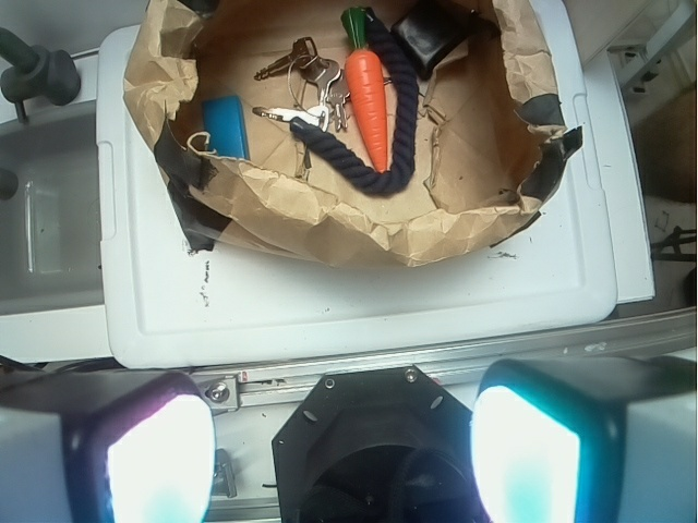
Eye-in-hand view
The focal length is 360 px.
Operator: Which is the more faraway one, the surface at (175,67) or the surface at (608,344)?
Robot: It would be the surface at (608,344).
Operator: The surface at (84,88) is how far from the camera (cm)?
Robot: I'd estimate 30.0 cm.
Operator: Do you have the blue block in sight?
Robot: yes
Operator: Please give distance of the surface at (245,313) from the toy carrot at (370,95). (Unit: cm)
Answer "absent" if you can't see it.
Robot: roughly 19.4 cm
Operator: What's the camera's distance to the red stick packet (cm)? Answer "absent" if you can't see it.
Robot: absent
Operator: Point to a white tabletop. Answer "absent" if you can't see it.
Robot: (360,300)
